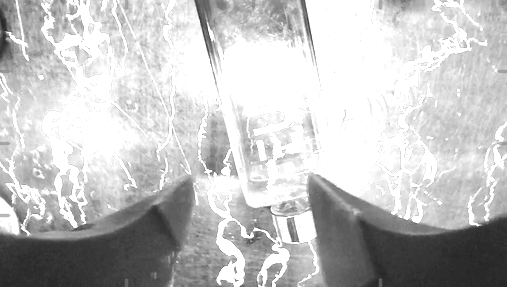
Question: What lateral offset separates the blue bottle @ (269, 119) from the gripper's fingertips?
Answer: Maybe 1.5 centimetres right.

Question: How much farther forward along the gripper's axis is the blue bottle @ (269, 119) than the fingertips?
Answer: The blue bottle @ (269, 119) is 6.9 centimetres ahead.

